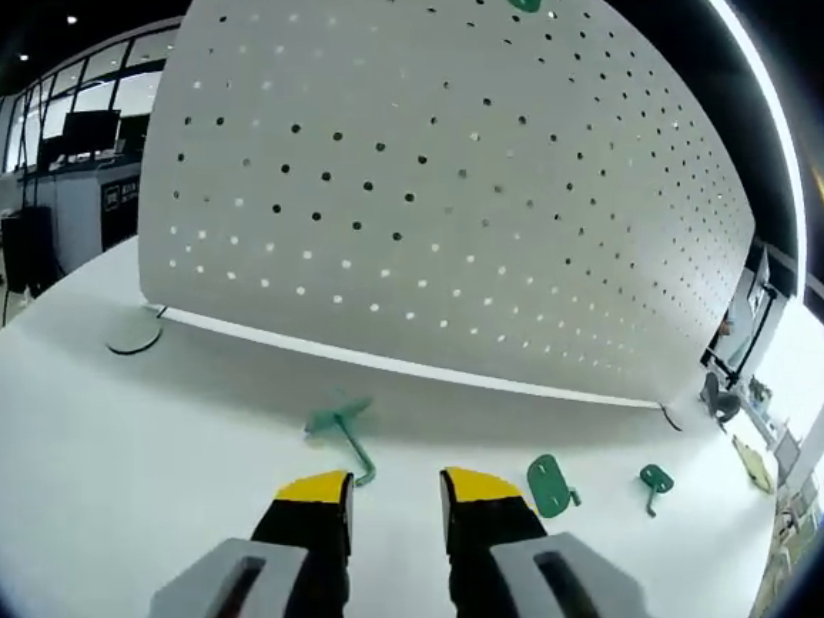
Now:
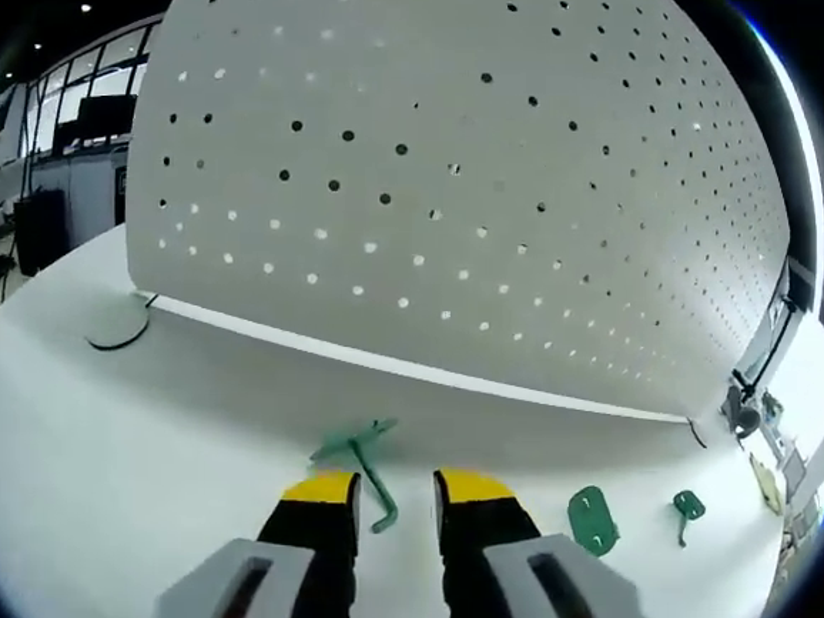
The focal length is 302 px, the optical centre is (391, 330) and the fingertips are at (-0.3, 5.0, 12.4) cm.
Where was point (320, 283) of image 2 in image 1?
[307, 294]
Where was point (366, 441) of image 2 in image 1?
[350, 416]
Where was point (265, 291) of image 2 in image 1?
[262, 302]
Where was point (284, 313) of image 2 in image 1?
[280, 320]
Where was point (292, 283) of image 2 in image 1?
[285, 295]
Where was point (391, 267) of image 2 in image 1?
[367, 279]
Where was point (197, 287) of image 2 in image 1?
[203, 300]
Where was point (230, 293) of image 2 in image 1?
[232, 304]
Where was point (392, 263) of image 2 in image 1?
[368, 275]
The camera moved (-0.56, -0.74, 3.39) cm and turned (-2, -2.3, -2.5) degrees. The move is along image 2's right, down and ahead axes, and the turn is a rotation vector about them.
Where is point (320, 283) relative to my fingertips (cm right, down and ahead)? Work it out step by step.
Match in image 1: (307, 294)
Lens distortion: small
Corrected for the turn = (307, 294) rotated by (2, 2.3, 2.5) degrees = (321, 280)
Parallax in y = 280 - 283 = -3 px, too small to triangulate
Estimated depth ≈ 16.0 cm
Right of the camera ≈ -3.9 cm
Down from the camera ≈ -2.6 cm
Offset = (right, down, depth) - fingertips = (-3.9, -2.6, 16.0) - (-0.3, 5.0, 12.4) = (-3.6, -7.6, 3.6) cm
Between the fingers? no
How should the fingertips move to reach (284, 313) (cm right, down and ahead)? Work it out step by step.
Match in image 1: (280, 320)
Lens distortion: small
Corrected for the turn = (280, 320) rotated by (2, 2.3, 2.5) degrees = (294, 305)
Parallax in x = 294 - 284 = 10 px
Pixels from centre = 294 - 391 = -97 px
Depth = (focal length · move right - pixels from centre · move ahead) / parallax = (302 · (-0.56) - (-97) · 3.39) / 10 = (-169.12 - (-328.83)) / 10 = 159.71 / 10 = 16.0 cm
Right of the camera ≈ -6.0 cm
Down from the camera ≈ -1.0 cm
Offset = (right, down, depth) - fingertips = (-6.0, -1.0, 16.0) - (-0.3, 5.0, 12.4) = (-5.7, -6.0, 3.6) cm
Between the fingers? no
